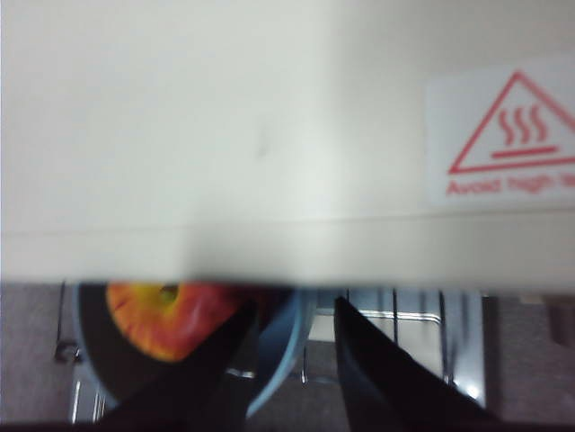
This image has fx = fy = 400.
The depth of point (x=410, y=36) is 0.06 meters.
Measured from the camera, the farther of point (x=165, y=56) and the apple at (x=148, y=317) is the apple at (x=148, y=317).
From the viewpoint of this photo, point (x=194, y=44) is 0.08 meters away.
